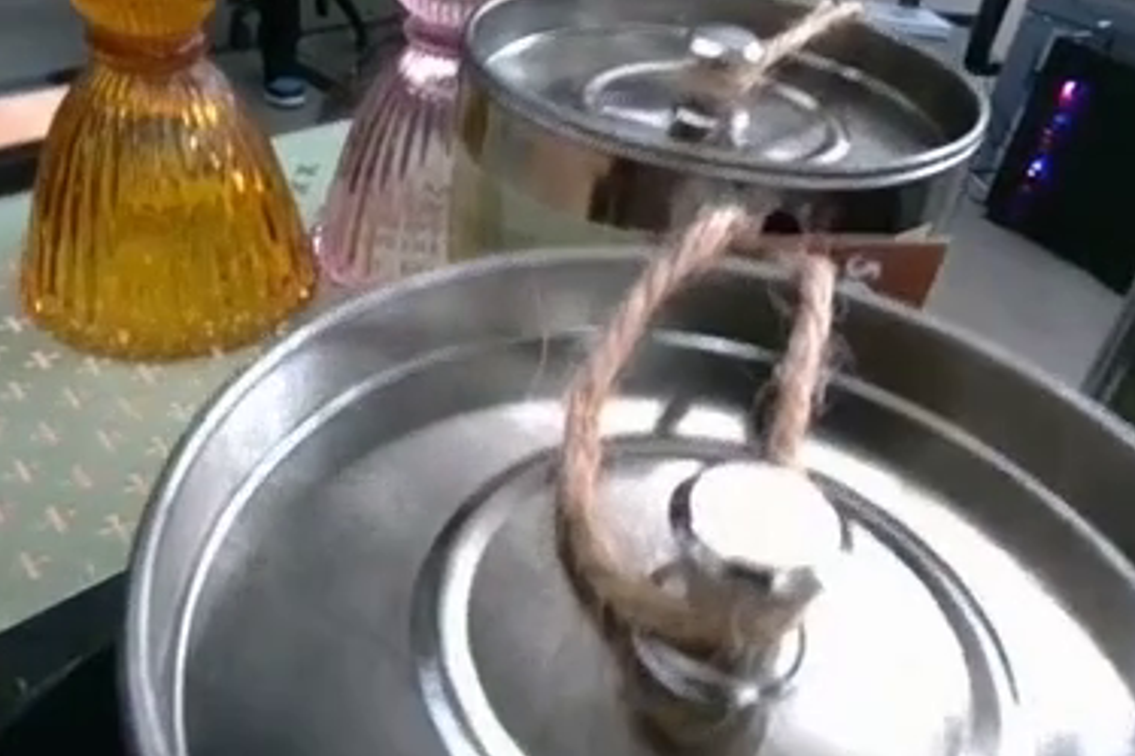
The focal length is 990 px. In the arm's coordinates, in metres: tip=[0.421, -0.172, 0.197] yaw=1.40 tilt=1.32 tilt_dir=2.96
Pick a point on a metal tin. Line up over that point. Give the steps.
Metal tin: at (605, 119)
Where the gripper would land: (620, 565)
Gap right in the picture ≈ -0.003 m
Gap up in the picture ≈ 0.039 m
Picture right, in the arm's axes = (cos(yaw), sin(yaw)) = (cos(1.40), sin(1.40)) = (0.170, 0.985)
Picture up, in the arm's axes = (-sin(yaw), cos(yaw)) = (-0.985, 0.170)
Move = gap right × picture right + gap up × picture up = -0.003 × (0.170, 0.985) + 0.039 × (-0.985, 0.170) = (-0.039, 0.004) m
New position = tip + move = (0.421, -0.172) + (-0.039, 0.004) = (0.382, -0.168) m
Distance to move = √((-0.039)² + 0.004²) = 0.039 m
Lined up already (within 0.02 m)? 0.039 ≥ 0.02, so no
